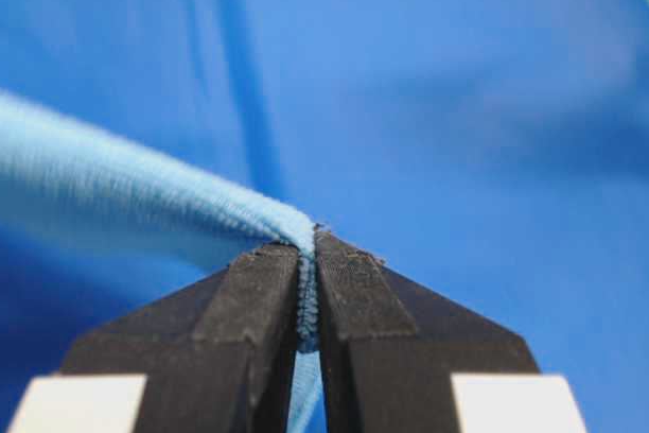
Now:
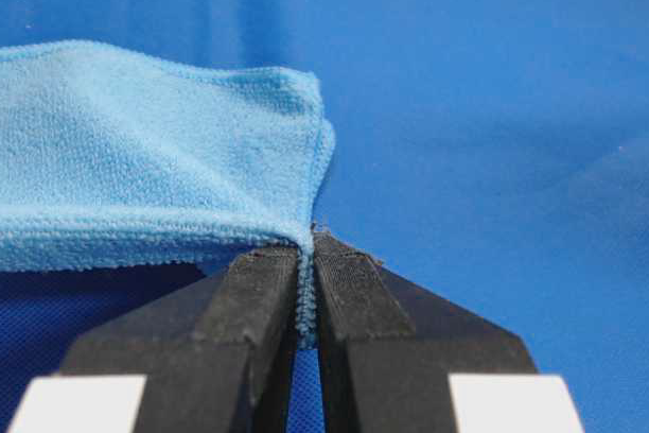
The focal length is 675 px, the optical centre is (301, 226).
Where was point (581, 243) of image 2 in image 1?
[459, 177]
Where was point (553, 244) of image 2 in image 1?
[440, 180]
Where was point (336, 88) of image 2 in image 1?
[293, 84]
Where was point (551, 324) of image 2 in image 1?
[437, 231]
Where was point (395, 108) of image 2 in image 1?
[334, 95]
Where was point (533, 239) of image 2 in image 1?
[427, 177]
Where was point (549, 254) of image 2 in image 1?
[437, 186]
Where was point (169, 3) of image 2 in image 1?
[174, 32]
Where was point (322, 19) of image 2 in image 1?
[281, 33]
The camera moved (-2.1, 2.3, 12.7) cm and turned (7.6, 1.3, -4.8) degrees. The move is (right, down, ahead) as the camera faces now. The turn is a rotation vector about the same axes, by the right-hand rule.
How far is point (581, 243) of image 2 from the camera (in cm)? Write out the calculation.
In image 1: (459, 177)
Lens distortion: small
Without the rotation = (459, 177) rotated by (-7.6, -1.3, 4.8) degrees = (443, 279)
Parallax in x = 443 - 581 = -138 px
Pixels from centre = 443 - 301 = 142 px
Depth = (focal length × move right - pixels from centre × move ahead) / parallax = (675 × (-2.1) - 142 × 12.7) / (-138) = (-1417.5 - 1803.4) / (-138) = -3220.9 / (-138) = 23.3 cm
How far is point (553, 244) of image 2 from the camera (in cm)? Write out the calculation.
In image 1: (440, 180)
Lens distortion: small
Without the rotation = (440, 180) rotated by (-7.6, -1.3, 4.8) degrees = (424, 281)
Parallax in x = 424 - 553 = -129 px
Pixels from centre = 424 - 301 = 123 px
Depth = (focal length × move right - pixels from centre × move ahead) / parallax = (675 × (-2.1) - 123 × 12.7) / (-129) = (-1417.5 - 1562.1) / (-129) = -2979.6 / (-129) = 23.1 cm
